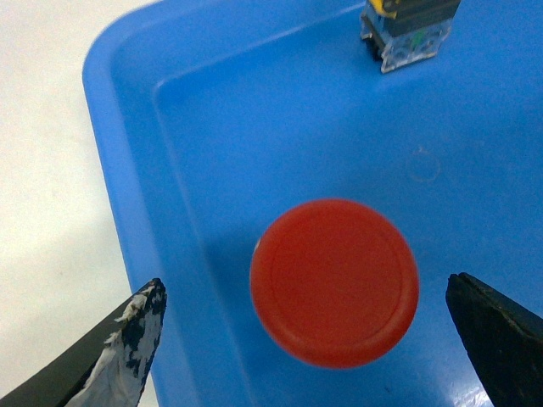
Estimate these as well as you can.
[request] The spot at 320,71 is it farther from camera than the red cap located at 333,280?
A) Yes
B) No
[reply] A
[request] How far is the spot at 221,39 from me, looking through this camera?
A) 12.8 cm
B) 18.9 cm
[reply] B
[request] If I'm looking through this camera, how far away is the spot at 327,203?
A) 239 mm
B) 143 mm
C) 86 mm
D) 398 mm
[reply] C
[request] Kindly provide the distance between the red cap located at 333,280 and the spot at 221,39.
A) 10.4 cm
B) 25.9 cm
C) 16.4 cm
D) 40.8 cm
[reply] C
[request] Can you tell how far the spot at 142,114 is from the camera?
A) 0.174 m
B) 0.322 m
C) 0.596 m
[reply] A
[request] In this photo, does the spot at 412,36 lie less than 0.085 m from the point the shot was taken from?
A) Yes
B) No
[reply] B
